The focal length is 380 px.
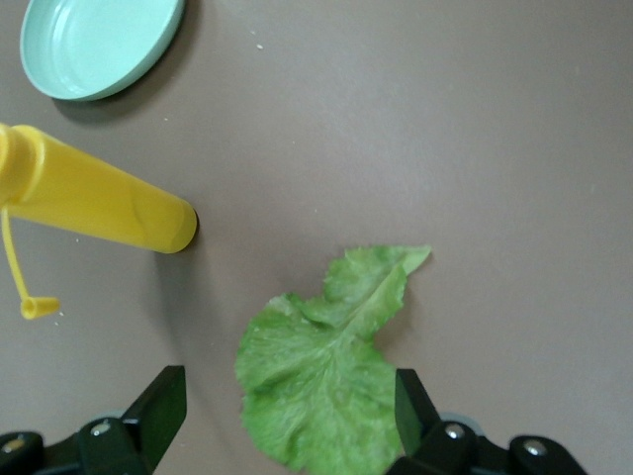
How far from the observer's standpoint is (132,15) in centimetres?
38.7

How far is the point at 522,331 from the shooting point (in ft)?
0.754

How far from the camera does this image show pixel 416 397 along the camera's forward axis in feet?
0.410

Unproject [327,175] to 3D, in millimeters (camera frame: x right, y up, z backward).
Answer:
(7, 48, -289)

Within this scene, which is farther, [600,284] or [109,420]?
[600,284]

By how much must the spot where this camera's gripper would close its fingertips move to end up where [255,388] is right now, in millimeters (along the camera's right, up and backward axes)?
(-32, -41, -93)

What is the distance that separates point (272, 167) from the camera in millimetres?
305

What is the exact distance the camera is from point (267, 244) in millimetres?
293

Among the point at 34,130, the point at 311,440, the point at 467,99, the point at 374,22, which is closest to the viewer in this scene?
the point at 34,130

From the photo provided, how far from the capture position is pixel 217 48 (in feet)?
1.145

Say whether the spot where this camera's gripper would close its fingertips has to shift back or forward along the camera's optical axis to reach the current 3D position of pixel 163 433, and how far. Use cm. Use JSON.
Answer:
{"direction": "back", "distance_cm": 3.4}

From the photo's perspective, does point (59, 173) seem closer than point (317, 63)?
Yes

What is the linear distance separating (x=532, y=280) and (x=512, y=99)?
123mm

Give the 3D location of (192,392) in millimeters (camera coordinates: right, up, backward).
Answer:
(-96, -116, -288)

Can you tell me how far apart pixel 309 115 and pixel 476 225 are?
153 millimetres

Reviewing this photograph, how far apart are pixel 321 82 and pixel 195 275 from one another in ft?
0.609

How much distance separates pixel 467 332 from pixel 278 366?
123mm

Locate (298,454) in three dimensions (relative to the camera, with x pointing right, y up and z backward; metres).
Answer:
(-0.013, -0.139, -0.246)

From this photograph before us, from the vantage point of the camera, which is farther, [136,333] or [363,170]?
[136,333]

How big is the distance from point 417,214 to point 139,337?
0.241m

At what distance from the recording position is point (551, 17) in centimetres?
26.2

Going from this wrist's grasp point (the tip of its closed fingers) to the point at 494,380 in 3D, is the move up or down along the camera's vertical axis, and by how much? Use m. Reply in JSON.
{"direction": "down", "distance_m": 0.026}

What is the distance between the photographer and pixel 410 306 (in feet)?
0.827

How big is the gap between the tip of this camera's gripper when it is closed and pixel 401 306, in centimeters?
9.1

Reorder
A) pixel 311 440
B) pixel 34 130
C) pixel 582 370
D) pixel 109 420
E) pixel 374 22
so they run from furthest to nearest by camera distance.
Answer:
pixel 374 22
pixel 311 440
pixel 582 370
pixel 34 130
pixel 109 420

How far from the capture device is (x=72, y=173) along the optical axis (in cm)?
20.0

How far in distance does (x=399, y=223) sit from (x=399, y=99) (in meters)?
0.095
